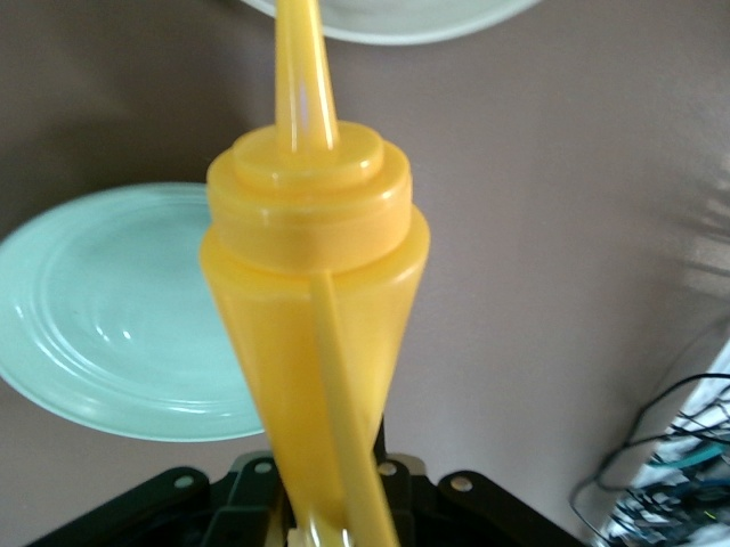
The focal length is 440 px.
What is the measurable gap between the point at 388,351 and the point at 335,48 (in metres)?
0.135

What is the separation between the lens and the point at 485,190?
0.246 meters

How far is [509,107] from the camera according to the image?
0.704 ft

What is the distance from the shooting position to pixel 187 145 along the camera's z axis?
0.193m

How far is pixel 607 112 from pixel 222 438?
12.20 inches

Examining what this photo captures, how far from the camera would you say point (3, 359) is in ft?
0.733

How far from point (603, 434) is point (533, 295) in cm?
31.2

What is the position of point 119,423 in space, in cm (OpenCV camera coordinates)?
(-15.8, 9.4, 27.8)

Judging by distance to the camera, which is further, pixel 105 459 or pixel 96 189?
pixel 105 459

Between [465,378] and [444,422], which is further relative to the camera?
[444,422]

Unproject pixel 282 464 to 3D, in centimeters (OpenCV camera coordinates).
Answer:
(-2.2, 4.8, 11.2)

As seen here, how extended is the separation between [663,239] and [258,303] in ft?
1.032

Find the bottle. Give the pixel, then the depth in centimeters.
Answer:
[314,342], 9.0 centimeters

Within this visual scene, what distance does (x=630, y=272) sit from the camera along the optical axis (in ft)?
1.058

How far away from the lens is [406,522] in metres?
0.090

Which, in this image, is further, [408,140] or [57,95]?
[408,140]

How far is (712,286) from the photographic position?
0.357 metres

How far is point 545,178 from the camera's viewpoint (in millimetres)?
248
